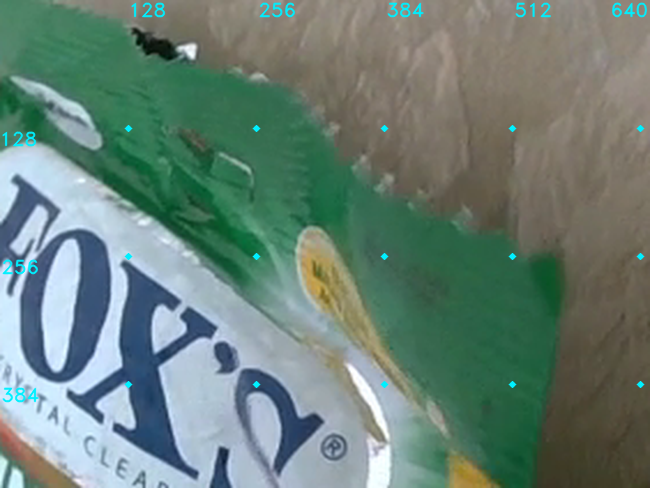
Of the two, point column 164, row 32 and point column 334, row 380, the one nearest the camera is point column 334, row 380.
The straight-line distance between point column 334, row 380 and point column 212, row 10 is 0.061 m.
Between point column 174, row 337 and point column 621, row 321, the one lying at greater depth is point column 174, row 337.
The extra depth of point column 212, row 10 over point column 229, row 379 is 0.030 m.
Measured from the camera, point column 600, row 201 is 0.085 m away.
